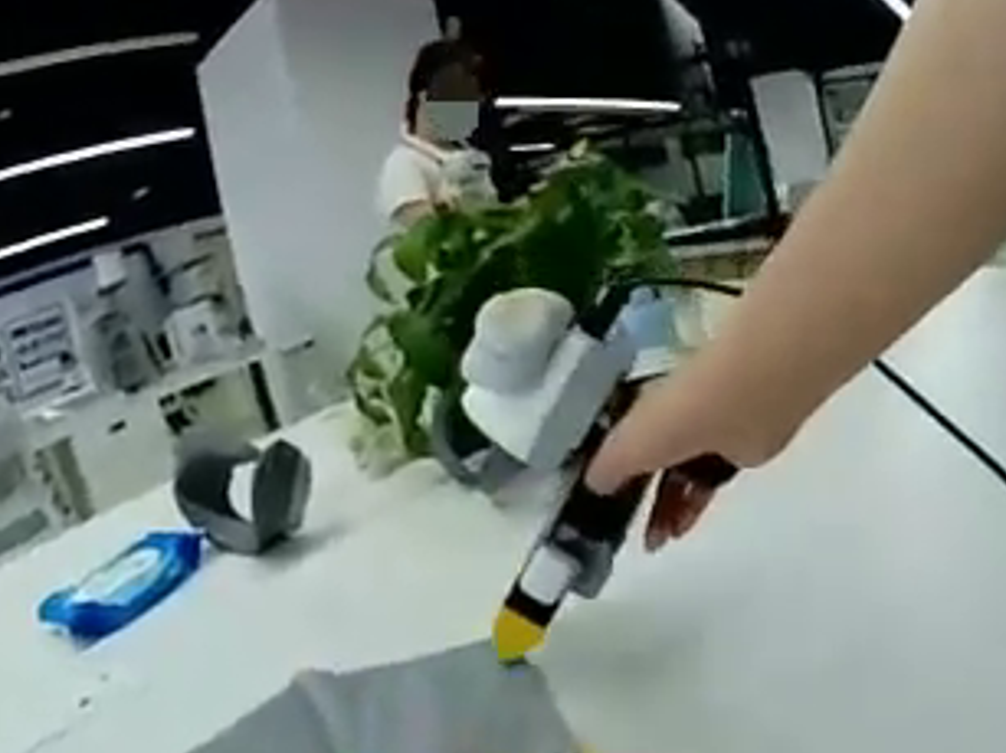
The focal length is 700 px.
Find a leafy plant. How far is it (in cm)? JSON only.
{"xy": [584, 230], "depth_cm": 67.6}
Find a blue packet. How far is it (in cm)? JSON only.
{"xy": [126, 587], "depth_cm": 54.4}
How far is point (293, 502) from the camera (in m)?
0.617
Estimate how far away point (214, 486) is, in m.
0.675
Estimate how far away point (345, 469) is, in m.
0.843
